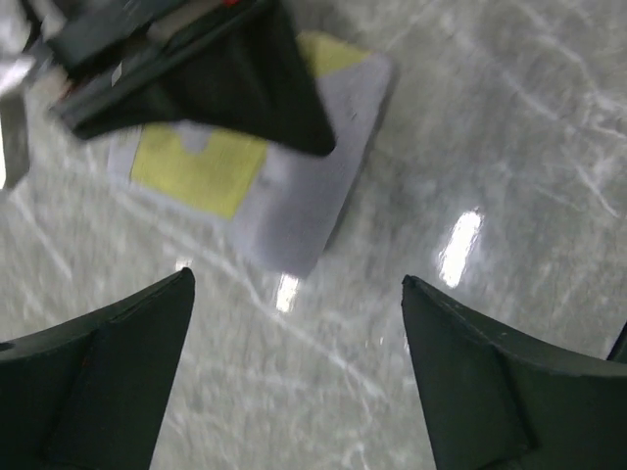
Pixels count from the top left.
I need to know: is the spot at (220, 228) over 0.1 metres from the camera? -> Yes.
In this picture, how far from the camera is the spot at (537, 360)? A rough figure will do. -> About 0.07 metres.
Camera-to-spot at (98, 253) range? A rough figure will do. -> About 0.28 metres.
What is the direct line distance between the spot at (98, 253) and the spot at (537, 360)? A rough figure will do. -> About 0.29 metres.
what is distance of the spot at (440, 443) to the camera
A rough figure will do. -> About 0.11 metres.
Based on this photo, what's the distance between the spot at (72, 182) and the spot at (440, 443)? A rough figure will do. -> About 0.29 metres.
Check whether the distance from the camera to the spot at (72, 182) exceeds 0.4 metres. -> No.
